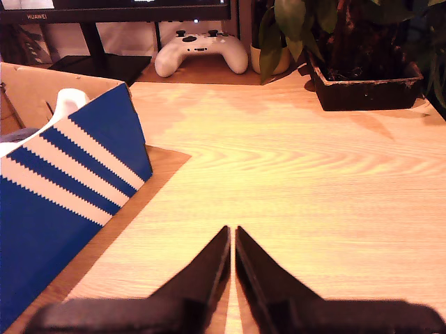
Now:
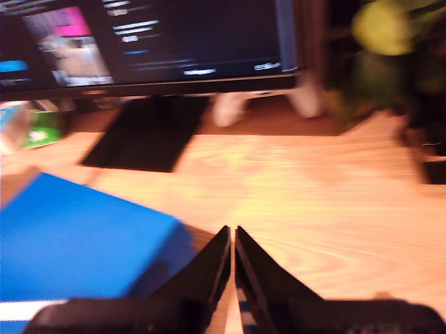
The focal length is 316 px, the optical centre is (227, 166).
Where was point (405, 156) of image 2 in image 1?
[312, 97]
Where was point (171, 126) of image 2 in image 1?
[108, 74]
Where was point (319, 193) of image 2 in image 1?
[244, 118]
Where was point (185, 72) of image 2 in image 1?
out of view
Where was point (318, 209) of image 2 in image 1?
[242, 127]
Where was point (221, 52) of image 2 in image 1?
out of view
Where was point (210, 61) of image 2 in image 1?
out of view
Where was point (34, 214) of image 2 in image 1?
out of view
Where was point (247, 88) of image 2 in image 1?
[186, 17]
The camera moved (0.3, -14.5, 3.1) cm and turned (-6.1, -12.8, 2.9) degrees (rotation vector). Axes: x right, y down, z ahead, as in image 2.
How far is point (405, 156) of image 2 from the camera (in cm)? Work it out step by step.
Match in image 1: (312, 97)
Lens distortion: small
Corrected for the turn = (312, 97) rotated by (6.1, 12.8, -2.9) degrees = (393, 46)
Shift in y = 46 - 156 = -110 px
Pixels from centre = 46 - 166 = -120 px
Depth = (focal length * move down - pixels from centre * move ahead) / shift = (316 * (-14.5) - (-120) * 3.1) / (-110) = (-4582 - (-372)) / (-110) = -4210 / (-110) = 38.3 cm
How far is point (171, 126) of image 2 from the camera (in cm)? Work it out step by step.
Match in image 1: (108, 74)
Lens distortion: small
Corrected for the turn = (108, 74) rotated by (6.1, 12.8, -2.9) degrees = (176, 47)
Shift in y = 47 - 126 = -79 px
Pixels from centre = 47 - 166 = -119 px
Depth = (focal length * move down - pixels from centre * move ahead) / shift = (316 * (-14.5) - (-119) * 3.1) / (-79) = (-4582 - (-368.9)) / (-79) = -4213.1 / (-79) = 53.3 cm
